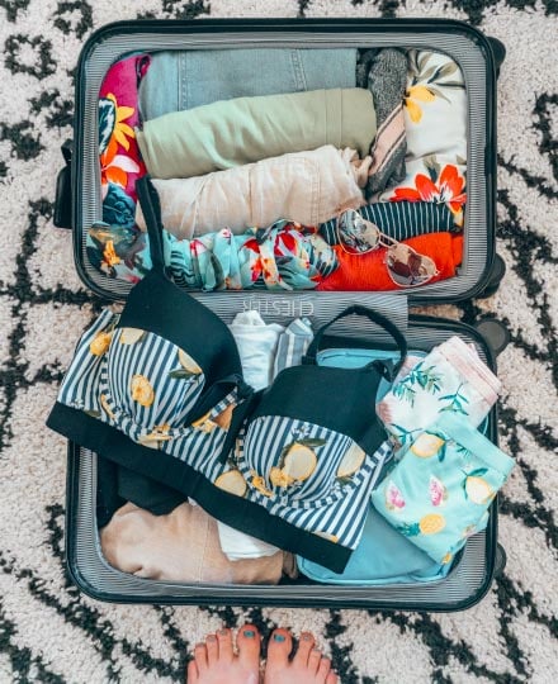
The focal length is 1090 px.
The length of the rolled clothing at x=255, y=131 is about 1ft.
Physically, the open suitcase at x=298, y=303 is about 2ft in length.
The distance from the camera to the sunglasses at x=395, y=253 comes out to 4ft.
